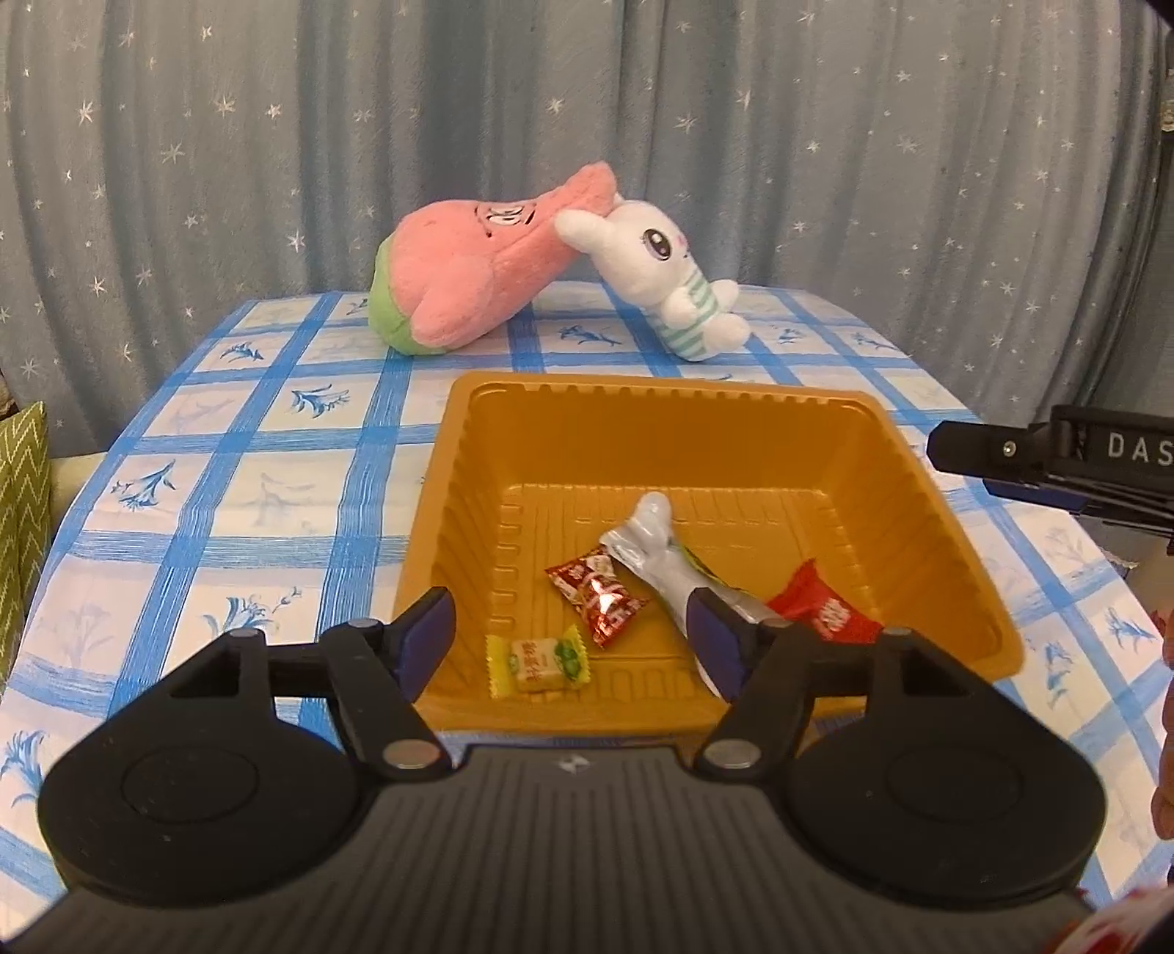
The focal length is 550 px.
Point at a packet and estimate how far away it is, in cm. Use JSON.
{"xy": [519, 664], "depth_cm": 23.0}
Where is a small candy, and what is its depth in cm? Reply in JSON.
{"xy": [588, 581], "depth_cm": 26.7}
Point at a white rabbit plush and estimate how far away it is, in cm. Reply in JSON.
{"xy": [637, 249], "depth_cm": 41.0}
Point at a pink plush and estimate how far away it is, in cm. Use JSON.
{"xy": [462, 266], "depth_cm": 40.7}
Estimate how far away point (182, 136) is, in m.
0.468
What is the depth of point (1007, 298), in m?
0.803
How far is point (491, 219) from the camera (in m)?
0.443
